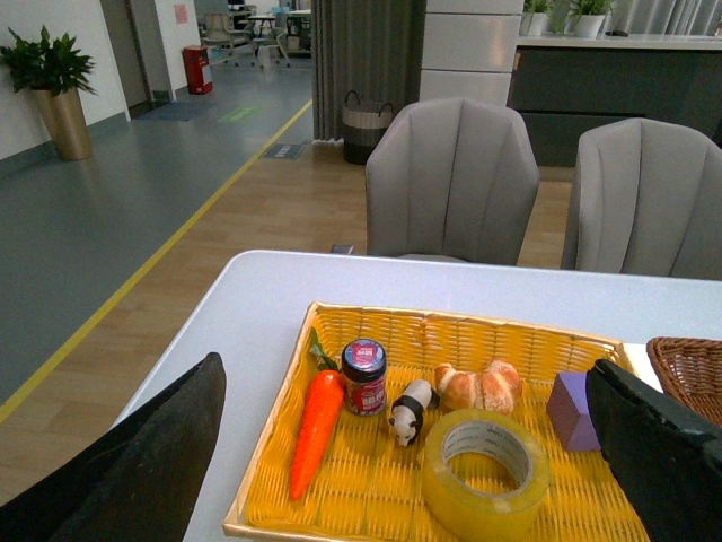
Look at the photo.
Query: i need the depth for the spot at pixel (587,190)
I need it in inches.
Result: ~39.2 inches
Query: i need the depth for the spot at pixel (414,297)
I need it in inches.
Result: ~28.5 inches
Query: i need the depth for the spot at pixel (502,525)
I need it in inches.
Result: ~14.1 inches
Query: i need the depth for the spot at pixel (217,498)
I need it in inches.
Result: ~16.7 inches
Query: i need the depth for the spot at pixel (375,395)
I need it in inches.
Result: ~18.6 inches
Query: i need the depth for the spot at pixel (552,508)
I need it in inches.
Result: ~16.1 inches
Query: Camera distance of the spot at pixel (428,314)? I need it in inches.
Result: ~21.7 inches
